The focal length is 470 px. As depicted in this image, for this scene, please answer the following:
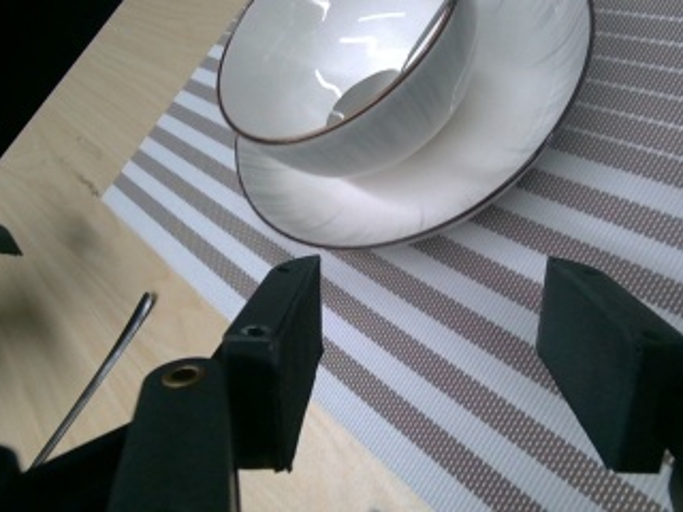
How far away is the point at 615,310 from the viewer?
73 millimetres

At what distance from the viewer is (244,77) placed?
0.701ft

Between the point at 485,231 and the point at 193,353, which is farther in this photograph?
the point at 193,353

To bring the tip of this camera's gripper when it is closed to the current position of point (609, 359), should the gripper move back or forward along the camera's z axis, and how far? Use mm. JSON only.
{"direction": "back", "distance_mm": 39}

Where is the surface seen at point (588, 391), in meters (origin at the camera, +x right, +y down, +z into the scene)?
(0.044, 0.024, 0.079)

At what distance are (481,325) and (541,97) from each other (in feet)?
0.335

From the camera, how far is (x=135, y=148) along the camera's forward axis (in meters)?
0.374

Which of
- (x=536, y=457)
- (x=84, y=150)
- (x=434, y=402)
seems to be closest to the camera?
(x=536, y=457)

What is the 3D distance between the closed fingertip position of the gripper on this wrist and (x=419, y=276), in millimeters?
95

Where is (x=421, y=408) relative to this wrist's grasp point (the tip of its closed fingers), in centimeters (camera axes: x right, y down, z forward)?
(1.2, 5.4, 7.2)

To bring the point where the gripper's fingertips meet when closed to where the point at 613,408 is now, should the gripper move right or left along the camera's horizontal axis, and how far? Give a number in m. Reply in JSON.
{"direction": "right", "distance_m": 0.024}

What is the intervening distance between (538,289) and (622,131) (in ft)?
0.246

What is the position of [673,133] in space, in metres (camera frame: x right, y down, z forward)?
(0.130, -0.048, 0.169)

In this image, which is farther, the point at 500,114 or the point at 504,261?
the point at 500,114

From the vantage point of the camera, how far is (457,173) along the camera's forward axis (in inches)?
8.10

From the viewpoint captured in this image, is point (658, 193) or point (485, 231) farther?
point (485, 231)

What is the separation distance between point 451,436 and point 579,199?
0.107m

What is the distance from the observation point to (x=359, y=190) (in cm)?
23.1

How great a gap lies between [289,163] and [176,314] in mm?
136

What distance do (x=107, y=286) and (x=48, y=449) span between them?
101 mm

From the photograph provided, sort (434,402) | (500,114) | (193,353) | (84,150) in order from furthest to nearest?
(84,150) → (193,353) → (500,114) → (434,402)

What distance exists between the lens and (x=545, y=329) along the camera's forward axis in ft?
0.328

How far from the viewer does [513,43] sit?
21.3cm

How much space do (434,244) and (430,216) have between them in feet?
0.047

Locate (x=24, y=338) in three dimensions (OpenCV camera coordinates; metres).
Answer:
(-0.225, 0.059, 0.352)

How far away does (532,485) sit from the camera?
0.501 ft

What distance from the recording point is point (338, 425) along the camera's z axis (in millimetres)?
200
